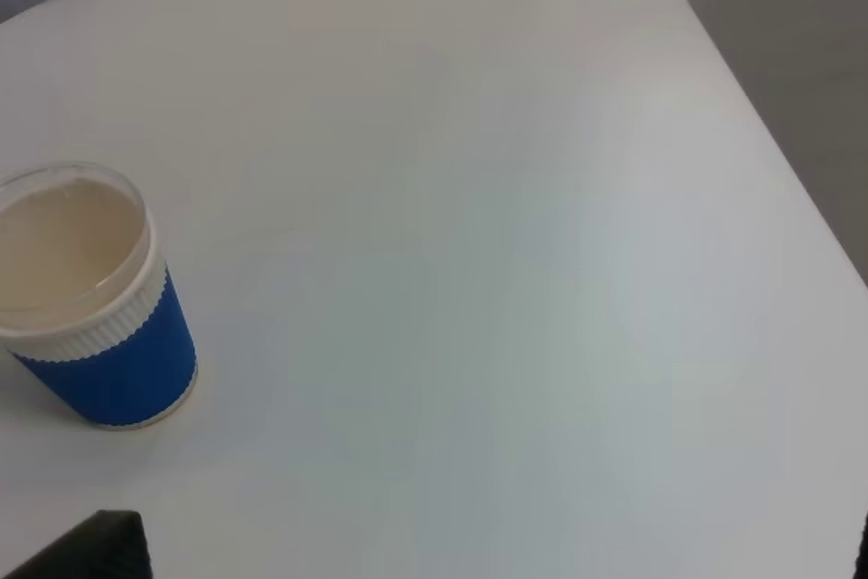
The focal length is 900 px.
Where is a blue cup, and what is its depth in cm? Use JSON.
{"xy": [92, 315], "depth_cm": 33.4}
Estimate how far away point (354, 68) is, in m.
0.564
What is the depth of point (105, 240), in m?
0.365
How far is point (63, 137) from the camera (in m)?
0.530
